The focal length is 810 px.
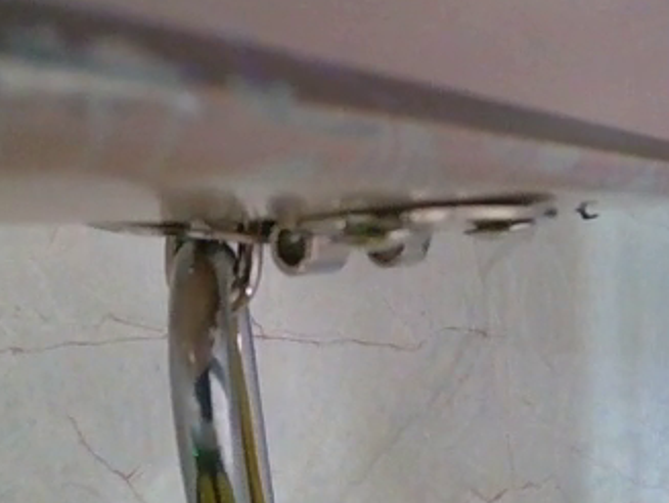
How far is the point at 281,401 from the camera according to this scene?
160 mm

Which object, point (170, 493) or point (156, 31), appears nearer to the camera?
point (156, 31)

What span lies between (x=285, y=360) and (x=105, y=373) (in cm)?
4.5

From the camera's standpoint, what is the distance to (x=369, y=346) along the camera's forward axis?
0.185 meters

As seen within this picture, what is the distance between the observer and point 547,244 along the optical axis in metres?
0.266

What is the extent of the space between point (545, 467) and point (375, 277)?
0.429 ft

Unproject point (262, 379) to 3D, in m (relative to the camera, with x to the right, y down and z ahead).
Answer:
(-0.014, 0.025, 0.155)

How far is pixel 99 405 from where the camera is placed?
0.123 meters

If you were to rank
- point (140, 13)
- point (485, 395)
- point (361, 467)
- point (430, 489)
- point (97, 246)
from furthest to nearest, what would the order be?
point (485, 395) → point (430, 489) → point (361, 467) → point (97, 246) → point (140, 13)

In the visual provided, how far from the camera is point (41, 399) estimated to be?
115 millimetres

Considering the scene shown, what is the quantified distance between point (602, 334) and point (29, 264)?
254 millimetres

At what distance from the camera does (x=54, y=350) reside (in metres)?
0.116

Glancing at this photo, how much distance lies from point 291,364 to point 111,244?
0.052 meters

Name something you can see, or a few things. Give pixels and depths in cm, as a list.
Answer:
- padlock (209, 428): 6.7 cm

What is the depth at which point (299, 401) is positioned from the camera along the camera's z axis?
0.540 feet

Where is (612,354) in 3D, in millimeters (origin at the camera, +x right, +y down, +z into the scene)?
(112, 42, 328)

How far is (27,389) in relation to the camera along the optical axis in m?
0.113

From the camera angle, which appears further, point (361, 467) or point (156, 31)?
point (361, 467)
